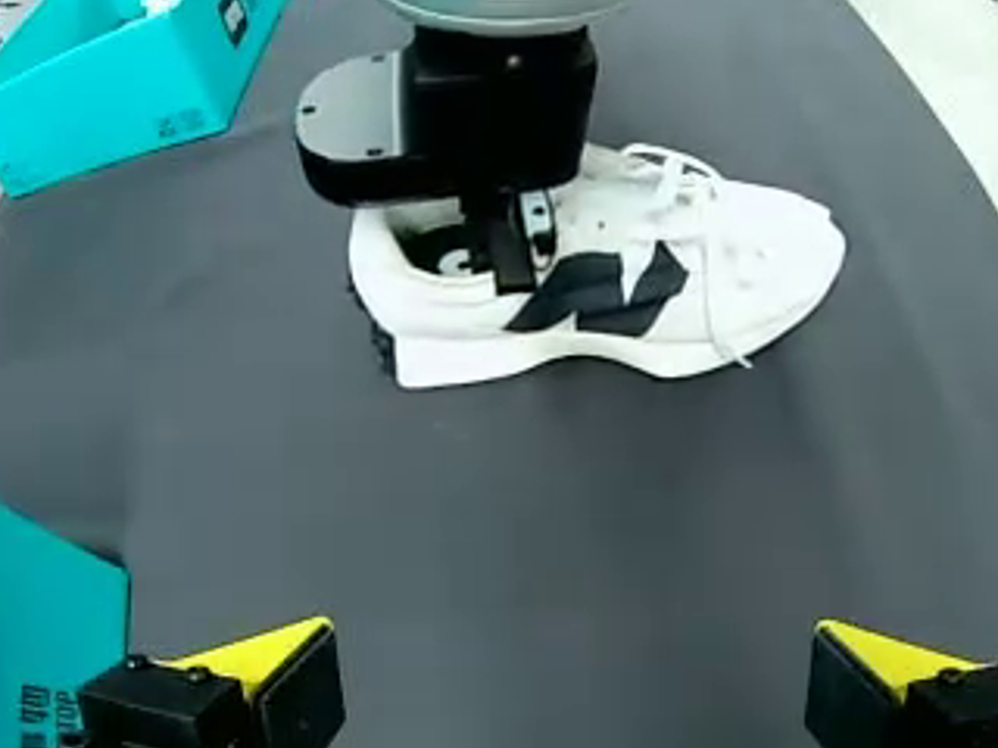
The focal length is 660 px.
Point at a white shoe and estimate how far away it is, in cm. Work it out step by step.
Pixel: (684, 272)
Edges: (592, 147), (601, 356)
Apparent span = √((601 - 592)² + (356 - 147)²) = 209 px
Actual span ≈ 11.5 cm
Depth = focal length · actual span / apparent span = 660 · 11.5 / 209 = 36.3 cm
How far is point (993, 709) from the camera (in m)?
0.066
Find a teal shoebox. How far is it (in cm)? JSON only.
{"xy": [95, 85], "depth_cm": 42.6}
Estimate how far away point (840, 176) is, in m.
0.471
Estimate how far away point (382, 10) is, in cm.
60.7
